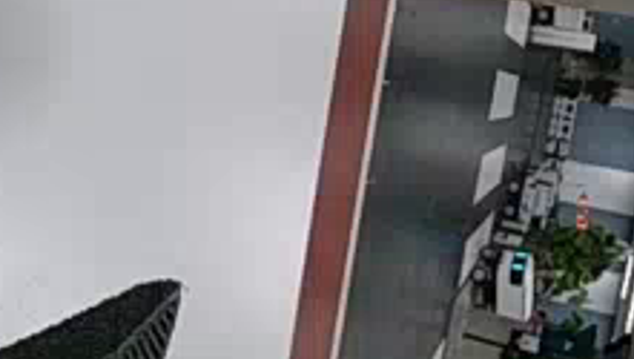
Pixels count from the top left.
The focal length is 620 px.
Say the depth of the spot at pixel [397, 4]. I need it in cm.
315.0 cm
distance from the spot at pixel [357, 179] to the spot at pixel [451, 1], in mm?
1707 mm
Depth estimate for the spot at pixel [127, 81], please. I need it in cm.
30.1 cm
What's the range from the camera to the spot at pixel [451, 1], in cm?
411.4 cm
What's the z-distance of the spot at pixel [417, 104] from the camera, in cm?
388.0 cm
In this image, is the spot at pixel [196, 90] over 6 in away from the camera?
Yep
